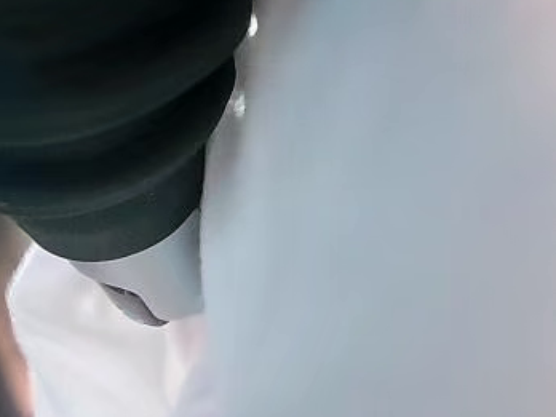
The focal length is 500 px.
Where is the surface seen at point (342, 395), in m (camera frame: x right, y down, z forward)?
(0.013, 0.036, 0.096)

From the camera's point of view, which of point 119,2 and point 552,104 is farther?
point 552,104

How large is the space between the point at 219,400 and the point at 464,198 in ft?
0.214

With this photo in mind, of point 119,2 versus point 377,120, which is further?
point 377,120

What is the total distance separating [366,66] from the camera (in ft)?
0.268

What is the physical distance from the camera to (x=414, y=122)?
86mm

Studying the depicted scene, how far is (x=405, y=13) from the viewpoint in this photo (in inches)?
3.02

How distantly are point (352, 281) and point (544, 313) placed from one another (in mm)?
36

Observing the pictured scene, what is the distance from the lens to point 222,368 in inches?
4.40

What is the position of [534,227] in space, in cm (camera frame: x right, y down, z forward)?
(4.7, 0.4, 8.9)

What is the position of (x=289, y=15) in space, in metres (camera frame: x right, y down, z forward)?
(0.002, -0.034, 0.088)

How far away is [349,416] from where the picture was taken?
93mm

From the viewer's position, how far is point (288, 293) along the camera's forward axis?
0.339 ft

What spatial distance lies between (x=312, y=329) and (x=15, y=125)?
6.3 cm

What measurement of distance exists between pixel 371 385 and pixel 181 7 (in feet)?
0.243

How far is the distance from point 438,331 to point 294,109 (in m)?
0.051

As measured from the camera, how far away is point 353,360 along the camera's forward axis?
0.100 meters

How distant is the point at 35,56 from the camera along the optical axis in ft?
0.192

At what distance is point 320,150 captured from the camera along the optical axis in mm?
93

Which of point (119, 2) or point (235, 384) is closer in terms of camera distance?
point (119, 2)

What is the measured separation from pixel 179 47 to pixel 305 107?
3.1 centimetres
